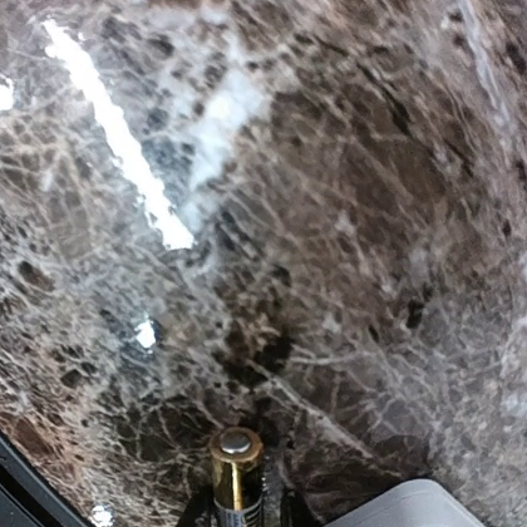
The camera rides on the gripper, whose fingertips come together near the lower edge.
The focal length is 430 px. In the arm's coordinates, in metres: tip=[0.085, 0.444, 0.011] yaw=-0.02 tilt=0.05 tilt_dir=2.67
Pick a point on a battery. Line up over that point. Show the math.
Battery: pixel (237, 449)
Spot straight below the gripper: (245, 509)
Gap right in the image ≈ -0.001 m
Gap up in the image ≈ 0.025 m
Image right, in the arm's axes = (cos(yaw), sin(yaw)) = (cos(-0.02), sin(-0.02)) = (1.000, -0.020)
Image up, in the arm's axes = (-sin(yaw), cos(yaw)) = (0.020, 1.000)
Move = gap right × image right + gap up × image up = -0.001 × (1.000, -0.020) + 0.025 × (0.020, 1.000) = (-0.001, 0.025) m
Target = tip + move = (0.085, 0.444) + (-0.001, 0.025) = (0.084, 0.469) m
Distance to move = √((-0.001)² + 0.025²) = 0.025 m
Lined up already (within 0.02 m)? 0.025 ≥ 0.02, so no
